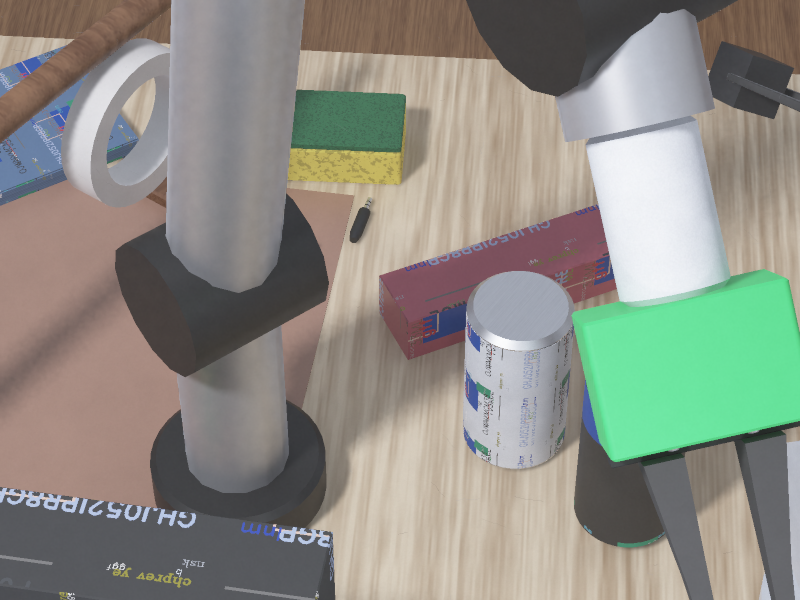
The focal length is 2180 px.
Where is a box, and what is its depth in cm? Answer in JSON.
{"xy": [449, 279], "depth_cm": 145.0}
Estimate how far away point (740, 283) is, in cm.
90.9
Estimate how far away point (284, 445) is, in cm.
133.4
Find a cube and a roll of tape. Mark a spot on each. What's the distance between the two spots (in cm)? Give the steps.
Cube: at (750, 71), depth ≈ 135.0 cm
Roll of tape: at (100, 118), depth ≈ 132.9 cm
Offset across the image ≈ 40.2 cm
Depth offset = 135.0 - 132.9 = 2.1 cm
Distance = √(offset across the image² + depth offset²) = √(40.2² + 2.1²) = 40.3 cm
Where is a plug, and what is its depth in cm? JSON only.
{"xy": [360, 222], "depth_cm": 152.8}
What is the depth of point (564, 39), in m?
0.875
